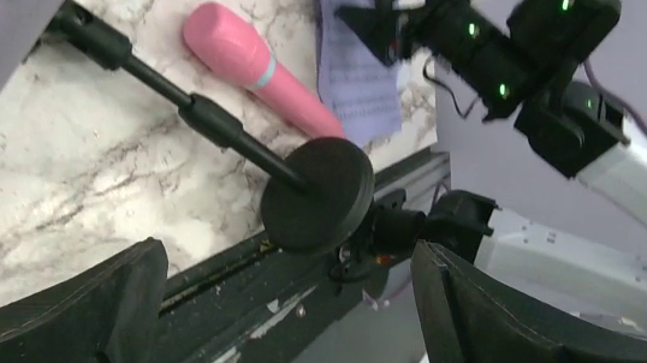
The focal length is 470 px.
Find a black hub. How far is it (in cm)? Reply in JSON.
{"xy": [309, 222], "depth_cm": 38.2}
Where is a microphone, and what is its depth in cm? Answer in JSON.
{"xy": [226, 42], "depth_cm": 33.2}
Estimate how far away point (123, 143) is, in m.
0.312
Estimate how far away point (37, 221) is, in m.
0.268
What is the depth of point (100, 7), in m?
0.292
